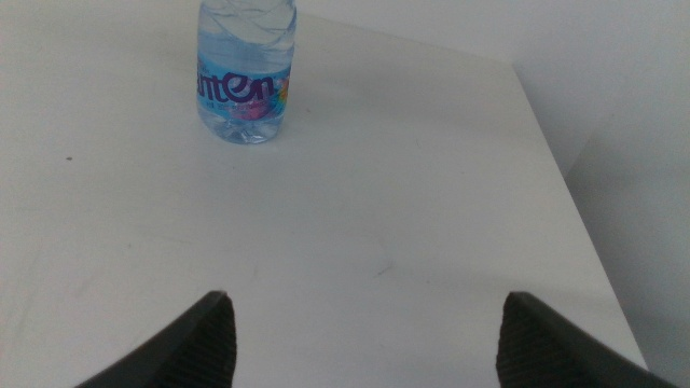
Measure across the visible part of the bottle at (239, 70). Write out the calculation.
Actual size: about 6.4 cm
Edge pixels: (198, 70), (289, 72)
Size in pixels = sqrt((289 - 198)^2 + (72 - 70)^2) = 91 px
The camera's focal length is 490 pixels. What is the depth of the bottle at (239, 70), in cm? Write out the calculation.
Depth = focal length * actual size / size in pixels = 490 * 6.4 / 91 = 34.5 cm
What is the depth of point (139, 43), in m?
0.446
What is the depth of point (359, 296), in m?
0.289
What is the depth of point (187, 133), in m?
0.365
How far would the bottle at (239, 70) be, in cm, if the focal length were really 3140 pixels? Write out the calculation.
Depth = focal length * actual size / size in pixels = 3140 * 6.4 / 91 = 220.8 cm
